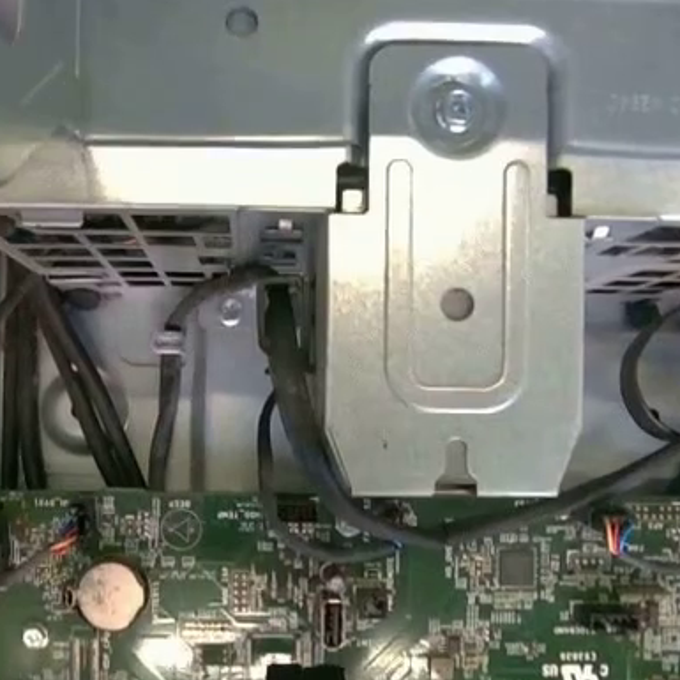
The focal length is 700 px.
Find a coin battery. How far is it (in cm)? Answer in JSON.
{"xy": [112, 594], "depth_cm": 20.6}
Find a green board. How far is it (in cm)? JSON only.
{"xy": [530, 608], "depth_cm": 21.4}
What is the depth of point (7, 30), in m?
0.120
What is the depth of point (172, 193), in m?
0.131
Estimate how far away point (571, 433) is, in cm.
13.0
